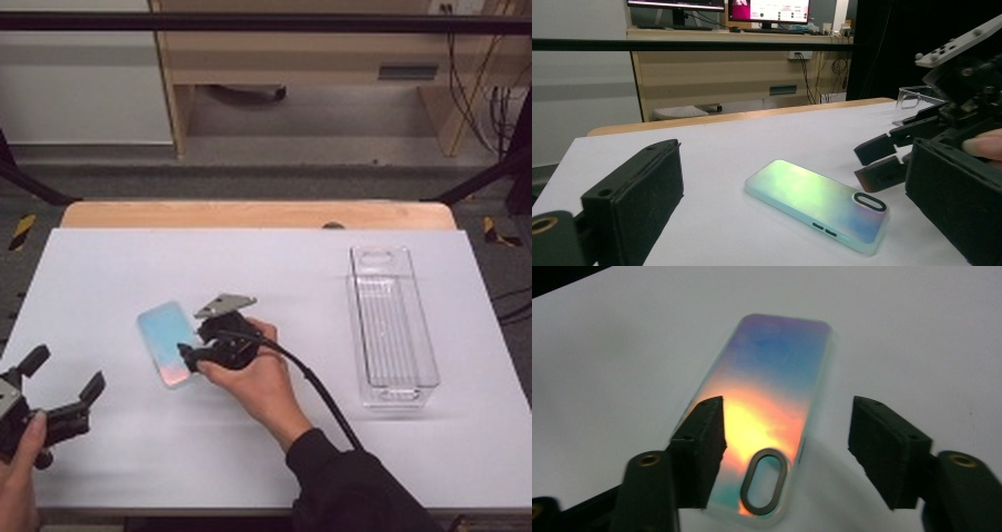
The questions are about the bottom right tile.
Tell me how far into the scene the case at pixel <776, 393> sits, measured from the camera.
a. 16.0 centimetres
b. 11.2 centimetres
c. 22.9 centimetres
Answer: a
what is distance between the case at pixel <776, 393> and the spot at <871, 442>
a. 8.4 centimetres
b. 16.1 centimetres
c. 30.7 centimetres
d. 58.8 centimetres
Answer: a
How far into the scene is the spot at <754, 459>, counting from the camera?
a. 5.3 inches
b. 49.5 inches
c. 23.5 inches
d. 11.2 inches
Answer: a
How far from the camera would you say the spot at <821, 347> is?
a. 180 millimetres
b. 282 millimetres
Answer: a
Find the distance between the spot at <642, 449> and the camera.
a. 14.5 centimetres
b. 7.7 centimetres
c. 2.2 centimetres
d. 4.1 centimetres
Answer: a
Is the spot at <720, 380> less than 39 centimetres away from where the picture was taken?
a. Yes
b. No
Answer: a
